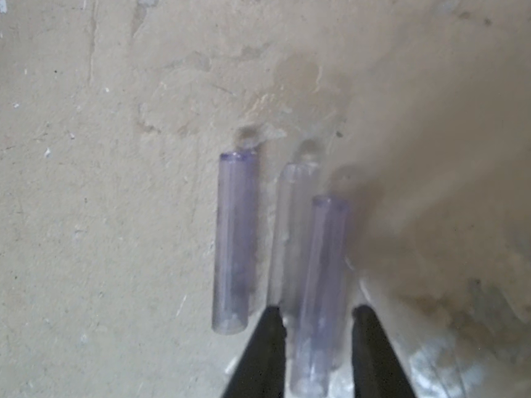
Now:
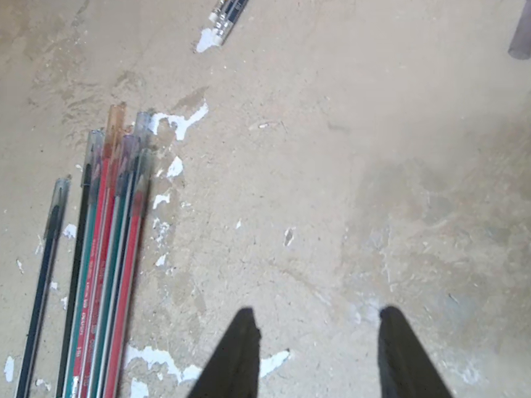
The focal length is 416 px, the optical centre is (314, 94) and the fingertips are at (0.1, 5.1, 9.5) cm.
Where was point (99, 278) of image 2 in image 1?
out of view
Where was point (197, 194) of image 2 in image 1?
out of view
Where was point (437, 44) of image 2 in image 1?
[133, 287]
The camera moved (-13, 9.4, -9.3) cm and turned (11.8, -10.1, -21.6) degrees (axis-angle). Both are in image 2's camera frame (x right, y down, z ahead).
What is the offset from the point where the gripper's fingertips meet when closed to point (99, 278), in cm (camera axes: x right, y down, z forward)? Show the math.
Match in image 1: out of view, so can't triangulate
Depth by eye ≈ 28.9 cm
Right of the camera ≈ -15.0 cm
Down from the camera ≈ 11.9 cm
From the fingertips = (right, down, depth) - fingertips = (-15.0, 11.9, 28.9) - (0.1, 5.1, 9.5) = (-15.1, 6.8, 19.4) cm
Between the fingers? no
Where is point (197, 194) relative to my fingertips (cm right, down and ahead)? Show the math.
Match in image 1: out of view, so can't triangulate
Depth by eye ≈ 28.1 cm
Right of the camera ≈ -7.9 cm
Down from the camera ≈ 6.3 cm
From the fingertips = (right, down, depth) - fingertips = (-7.9, 6.3, 28.1) - (0.1, 5.1, 9.5) = (-8.0, 1.2, 18.6) cm
Between the fingers? no
